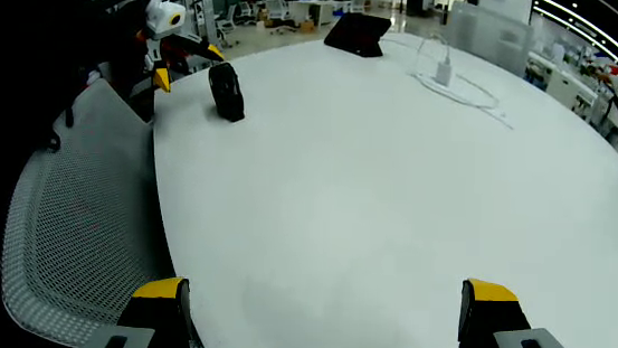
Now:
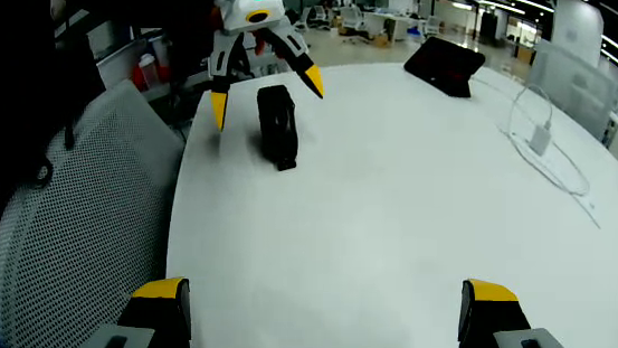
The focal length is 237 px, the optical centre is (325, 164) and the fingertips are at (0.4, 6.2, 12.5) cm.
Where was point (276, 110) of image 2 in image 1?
[224, 77]
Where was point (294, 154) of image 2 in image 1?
[241, 108]
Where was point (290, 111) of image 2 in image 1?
[235, 78]
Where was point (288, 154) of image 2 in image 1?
[237, 110]
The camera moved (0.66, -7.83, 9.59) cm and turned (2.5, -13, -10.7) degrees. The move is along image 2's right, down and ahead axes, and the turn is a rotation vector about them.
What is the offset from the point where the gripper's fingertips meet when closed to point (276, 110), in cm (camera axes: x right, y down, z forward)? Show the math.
Match in image 1: (224, 77)
Lens distortion: too large to triangulate
Depth by eye ≈ 28.8 cm
Right of the camera ≈ -6.1 cm
Down from the camera ≈ -6.9 cm
From the fingertips = (right, down, depth) − fingertips = (-6.1, -6.9, 28.8) − (0.4, 6.2, 12.5) = (-6.5, -13.1, 16.3) cm
Would the fingertips close on that exact spot? no
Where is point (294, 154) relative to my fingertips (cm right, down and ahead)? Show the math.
Match in image 1: (241, 108)
Lens distortion: too large to triangulate
Depth by eye ≈ 30.4 cm
Right of the camera = (x − centre x) × depth ÷ focal length = (294 − 325) × 30.4 ÷ 237 = -4.0 cm
Down from the camera = (y − centre y) × depth ÷ focal length = (154 − 164) × 30.4 ÷ 237 = -1.3 cm
From the fingertips = (right, down, depth) − fingertips = (-4.0, -1.3, 30.4) − (0.4, 6.2, 12.5) = (-4.4, -7.5, 17.9) cm
Would the fingertips close on that exact spot? no
